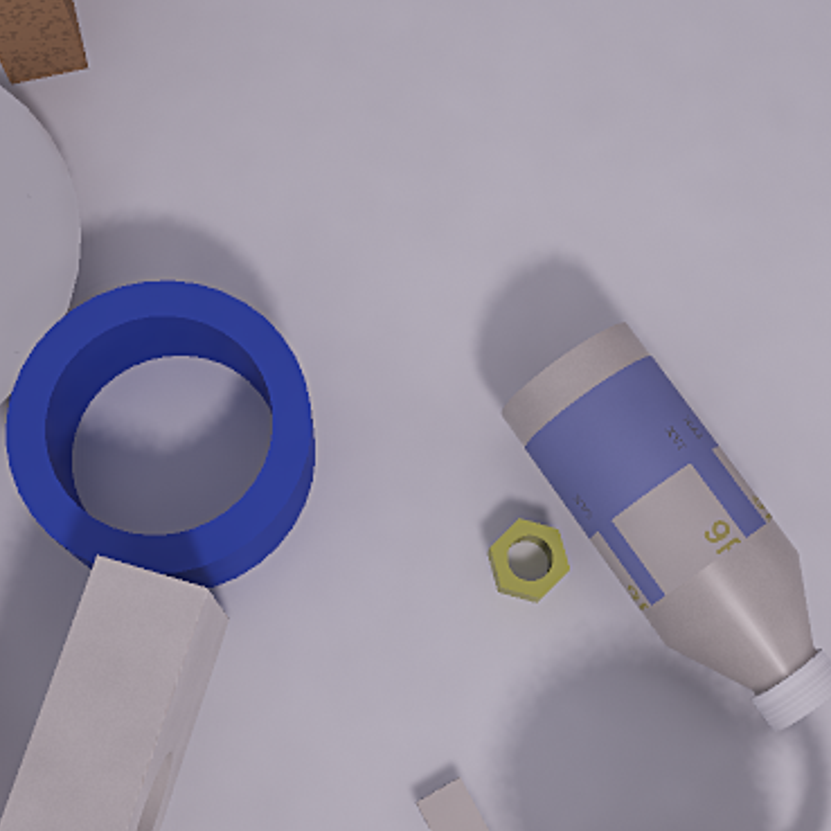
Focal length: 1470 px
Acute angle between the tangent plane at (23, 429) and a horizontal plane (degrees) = 0
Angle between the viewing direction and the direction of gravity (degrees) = 14
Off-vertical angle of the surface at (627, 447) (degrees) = 78
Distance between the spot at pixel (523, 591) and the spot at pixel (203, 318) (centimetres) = 14.7
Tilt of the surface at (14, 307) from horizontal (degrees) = 23
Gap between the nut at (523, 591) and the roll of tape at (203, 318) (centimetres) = 6.9
